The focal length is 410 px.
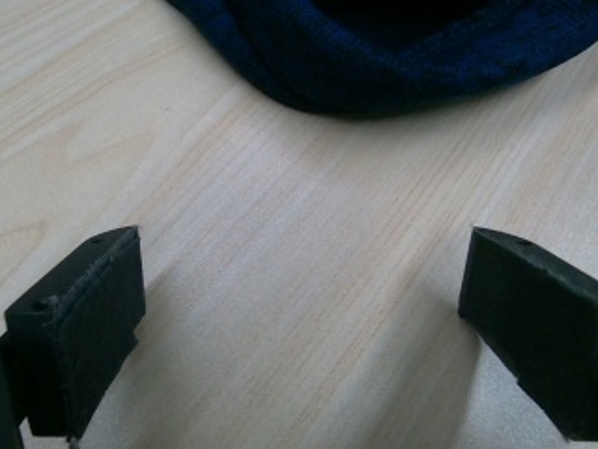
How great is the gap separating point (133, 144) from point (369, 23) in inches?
3.88

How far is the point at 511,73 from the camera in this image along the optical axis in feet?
0.461

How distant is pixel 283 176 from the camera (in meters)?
0.129

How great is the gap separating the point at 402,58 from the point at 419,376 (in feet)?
0.314

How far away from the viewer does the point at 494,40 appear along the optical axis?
14.2 centimetres

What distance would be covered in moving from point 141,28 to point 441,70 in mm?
114

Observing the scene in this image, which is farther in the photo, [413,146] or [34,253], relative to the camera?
[413,146]

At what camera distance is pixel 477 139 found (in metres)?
0.142

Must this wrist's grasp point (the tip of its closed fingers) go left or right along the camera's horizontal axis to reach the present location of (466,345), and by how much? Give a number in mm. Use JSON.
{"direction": "right", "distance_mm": 43}

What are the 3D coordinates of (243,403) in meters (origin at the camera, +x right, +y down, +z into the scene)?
(-0.014, 0.044, 0.099)

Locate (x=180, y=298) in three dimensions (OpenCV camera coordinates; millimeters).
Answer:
(-33, 20, 109)

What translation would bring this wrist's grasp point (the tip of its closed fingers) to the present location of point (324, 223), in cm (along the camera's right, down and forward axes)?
(0.7, -0.8, 0.9)

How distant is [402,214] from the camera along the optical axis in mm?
127

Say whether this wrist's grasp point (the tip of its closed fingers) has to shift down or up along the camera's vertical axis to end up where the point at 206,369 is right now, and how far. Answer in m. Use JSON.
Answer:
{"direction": "down", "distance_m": 0.029}

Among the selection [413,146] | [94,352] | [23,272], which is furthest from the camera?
[413,146]

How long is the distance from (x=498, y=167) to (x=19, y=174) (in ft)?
0.507

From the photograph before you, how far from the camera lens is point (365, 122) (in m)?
0.142

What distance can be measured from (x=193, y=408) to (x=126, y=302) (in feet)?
0.118

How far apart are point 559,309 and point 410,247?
52mm

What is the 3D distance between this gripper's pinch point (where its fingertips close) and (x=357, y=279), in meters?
0.018

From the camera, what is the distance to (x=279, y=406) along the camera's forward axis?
0.099 meters

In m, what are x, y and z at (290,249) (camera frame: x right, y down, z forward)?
(-0.003, 0.007, 0.118)

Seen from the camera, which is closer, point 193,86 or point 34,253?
point 34,253

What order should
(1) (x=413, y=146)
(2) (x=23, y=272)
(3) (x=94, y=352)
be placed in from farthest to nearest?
1. (1) (x=413, y=146)
2. (2) (x=23, y=272)
3. (3) (x=94, y=352)

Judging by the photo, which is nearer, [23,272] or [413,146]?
[23,272]

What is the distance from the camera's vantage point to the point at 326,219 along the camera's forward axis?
124mm

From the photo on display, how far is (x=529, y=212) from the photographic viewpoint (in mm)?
130
